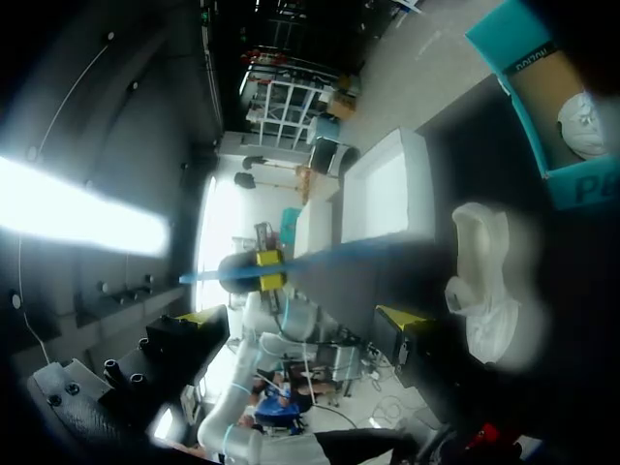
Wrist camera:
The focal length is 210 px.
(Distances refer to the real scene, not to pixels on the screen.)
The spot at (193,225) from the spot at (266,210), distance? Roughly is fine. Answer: about 6 feet
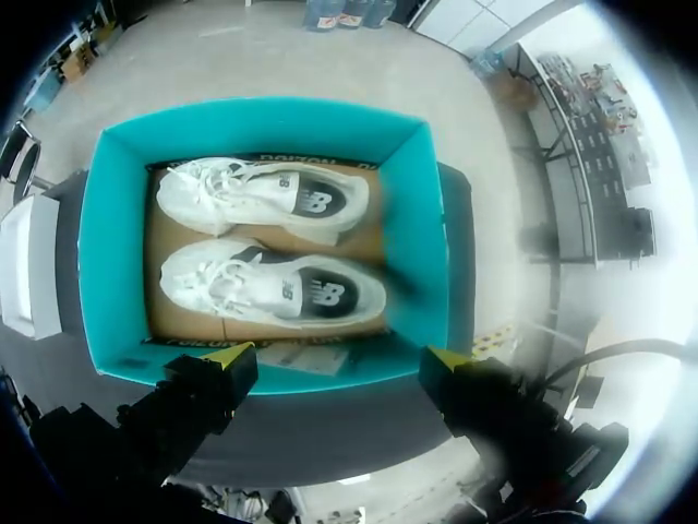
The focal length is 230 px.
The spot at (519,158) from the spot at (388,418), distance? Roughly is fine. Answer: about 8 feet
